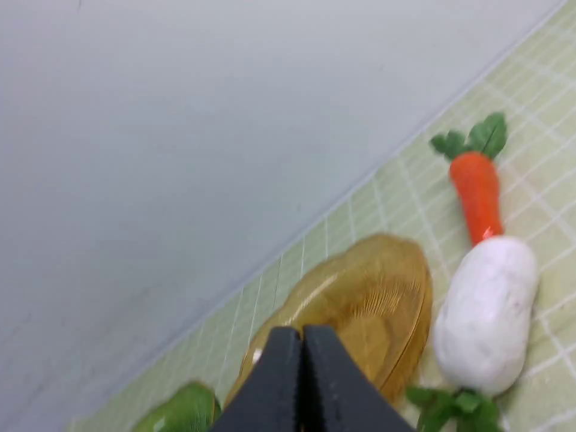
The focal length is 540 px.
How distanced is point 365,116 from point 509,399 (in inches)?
19.36

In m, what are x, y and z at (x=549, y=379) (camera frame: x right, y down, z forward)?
(0.156, 0.098, 0.326)

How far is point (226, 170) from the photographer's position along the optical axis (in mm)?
812

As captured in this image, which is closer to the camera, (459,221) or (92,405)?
(459,221)

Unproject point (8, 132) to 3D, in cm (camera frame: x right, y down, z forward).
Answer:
(-40.5, -12.0, 79.0)

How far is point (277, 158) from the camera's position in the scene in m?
0.798

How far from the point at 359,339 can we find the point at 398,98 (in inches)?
14.67

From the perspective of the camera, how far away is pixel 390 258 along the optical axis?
0.521 m

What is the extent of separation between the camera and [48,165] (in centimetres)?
81.6

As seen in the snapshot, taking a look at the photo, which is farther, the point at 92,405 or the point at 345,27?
the point at 92,405

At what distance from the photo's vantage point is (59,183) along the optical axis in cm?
83.2

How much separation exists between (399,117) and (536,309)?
1.424ft

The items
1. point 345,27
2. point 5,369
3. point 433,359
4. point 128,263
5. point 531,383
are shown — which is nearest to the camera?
point 531,383

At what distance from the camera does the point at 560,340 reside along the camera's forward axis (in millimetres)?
339

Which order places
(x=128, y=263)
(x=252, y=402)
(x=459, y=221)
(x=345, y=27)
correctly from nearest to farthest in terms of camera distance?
(x=252, y=402) → (x=459, y=221) → (x=345, y=27) → (x=128, y=263)

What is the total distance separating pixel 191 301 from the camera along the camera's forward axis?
3.109 feet

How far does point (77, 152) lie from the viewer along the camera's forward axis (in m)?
0.803

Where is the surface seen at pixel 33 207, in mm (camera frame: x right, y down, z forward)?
(-399, -14, 855)

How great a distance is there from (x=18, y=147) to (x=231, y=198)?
31.9 centimetres

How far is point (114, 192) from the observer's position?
838 millimetres

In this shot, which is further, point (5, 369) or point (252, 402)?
point (5, 369)

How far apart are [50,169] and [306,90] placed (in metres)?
0.402

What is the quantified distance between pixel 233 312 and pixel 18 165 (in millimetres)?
391
